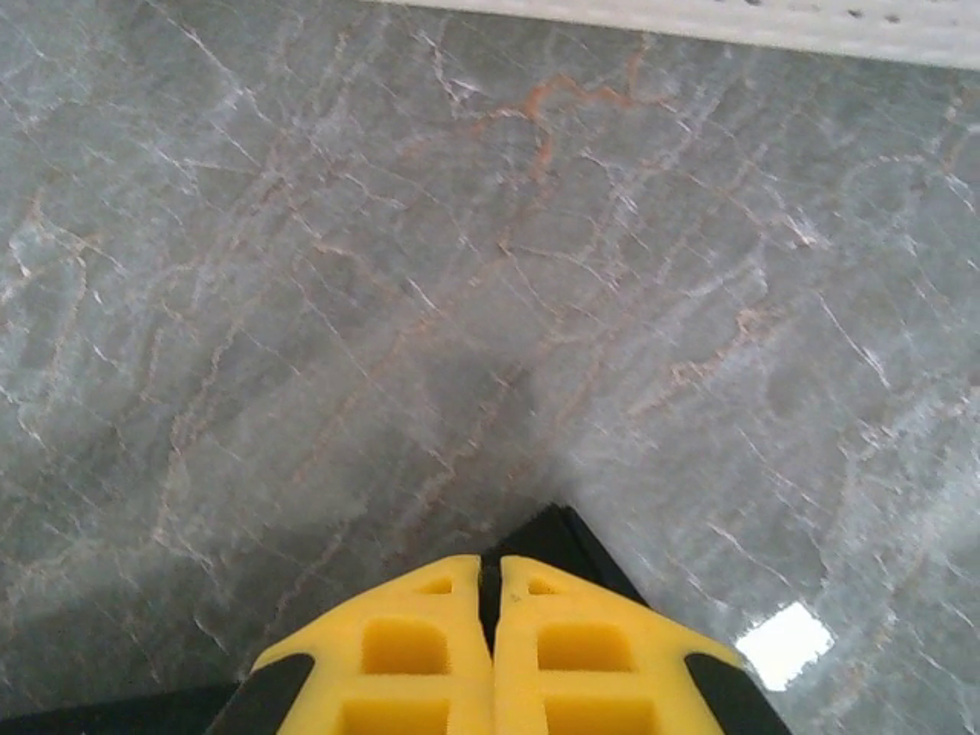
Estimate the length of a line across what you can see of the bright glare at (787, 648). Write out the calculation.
Real size ~ 1.7 cm
Edges: (763, 622), (805, 667)
Size in pixels = sqrt((805 - 763)**2 + (667 - 622)**2) = 62 px
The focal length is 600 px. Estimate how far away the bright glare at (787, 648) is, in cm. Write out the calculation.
Distance = focal length * real size / size in pixels = 600 * 1.7 / 62 = 16.5 cm
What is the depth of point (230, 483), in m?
0.158
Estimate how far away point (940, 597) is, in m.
0.162
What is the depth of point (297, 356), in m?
0.160
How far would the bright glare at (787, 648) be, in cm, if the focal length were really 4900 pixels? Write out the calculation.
Distance = focal length * real size / size in pixels = 4900 * 1.7 / 62 = 134.4 cm
